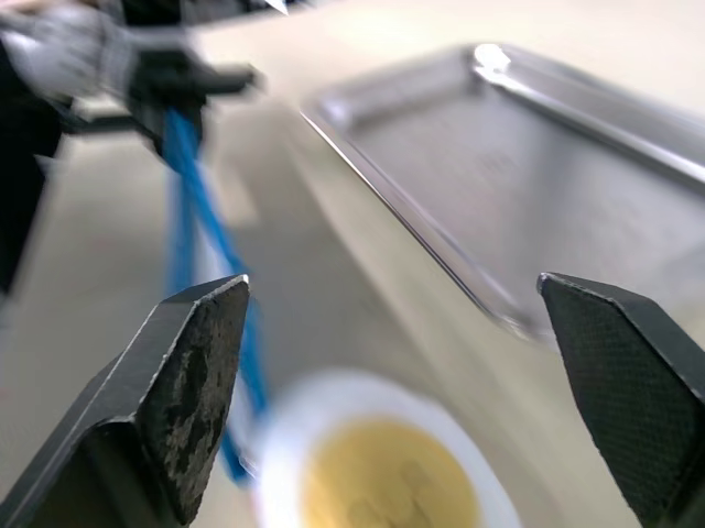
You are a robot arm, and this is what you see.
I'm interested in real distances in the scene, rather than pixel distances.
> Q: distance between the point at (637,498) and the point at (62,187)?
0.420 meters
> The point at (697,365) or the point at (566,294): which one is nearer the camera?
The point at (697,365)
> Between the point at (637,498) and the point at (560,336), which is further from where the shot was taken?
The point at (560,336)
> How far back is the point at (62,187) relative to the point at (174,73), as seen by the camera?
0.091 meters
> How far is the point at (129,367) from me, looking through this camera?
0.060 meters
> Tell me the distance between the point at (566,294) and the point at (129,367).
0.082 meters
